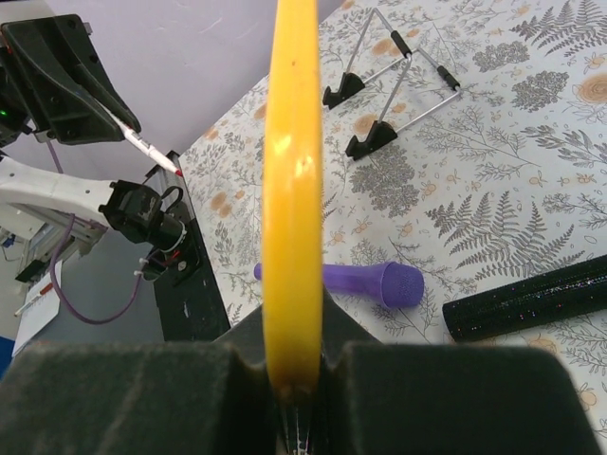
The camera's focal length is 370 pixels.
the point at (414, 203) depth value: 18 inches
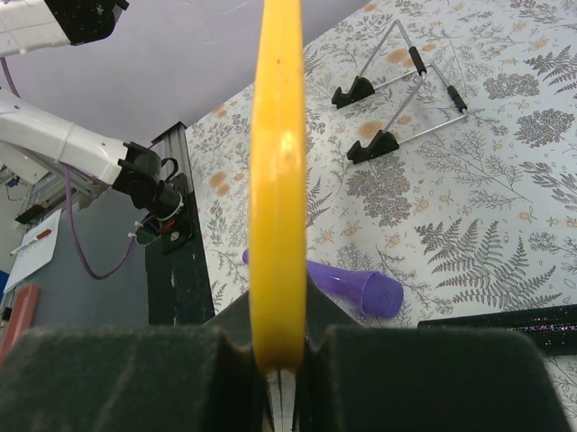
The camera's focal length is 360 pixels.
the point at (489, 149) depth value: 17 inches
